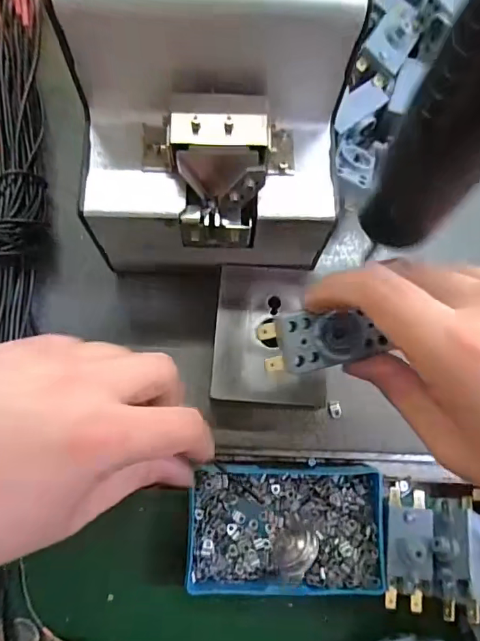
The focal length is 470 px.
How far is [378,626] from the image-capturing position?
284 mm

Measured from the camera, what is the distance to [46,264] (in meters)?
0.30

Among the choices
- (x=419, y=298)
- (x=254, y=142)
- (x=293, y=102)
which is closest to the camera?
(x=419, y=298)

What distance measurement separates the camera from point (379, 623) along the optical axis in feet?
0.93

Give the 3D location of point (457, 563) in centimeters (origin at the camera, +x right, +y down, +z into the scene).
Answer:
(12.5, 13.9, 26.7)

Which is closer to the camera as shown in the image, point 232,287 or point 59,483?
point 59,483

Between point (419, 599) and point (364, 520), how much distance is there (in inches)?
2.09

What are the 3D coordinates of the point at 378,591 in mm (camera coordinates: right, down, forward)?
(81, 158, 271)

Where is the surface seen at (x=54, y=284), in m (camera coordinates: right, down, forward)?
(-0.119, -0.023, 0.300)

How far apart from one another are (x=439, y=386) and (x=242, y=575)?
195mm

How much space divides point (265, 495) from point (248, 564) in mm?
41

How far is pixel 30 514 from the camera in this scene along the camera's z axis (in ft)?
0.53

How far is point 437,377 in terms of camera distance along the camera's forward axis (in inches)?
6.06

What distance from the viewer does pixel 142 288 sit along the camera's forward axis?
0.30 m

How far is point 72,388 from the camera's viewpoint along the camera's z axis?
0.570 feet

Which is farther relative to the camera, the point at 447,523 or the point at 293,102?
the point at 447,523

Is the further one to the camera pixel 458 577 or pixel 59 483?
pixel 458 577

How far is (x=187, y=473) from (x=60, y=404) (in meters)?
0.08

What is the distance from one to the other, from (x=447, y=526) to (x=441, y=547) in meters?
0.02

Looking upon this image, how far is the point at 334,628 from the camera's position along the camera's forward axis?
0.957ft

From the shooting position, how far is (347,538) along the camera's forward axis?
0.28 metres

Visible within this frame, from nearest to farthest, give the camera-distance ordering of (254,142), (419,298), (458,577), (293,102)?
(419,298)
(254,142)
(293,102)
(458,577)

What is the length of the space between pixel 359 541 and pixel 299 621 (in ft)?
0.23
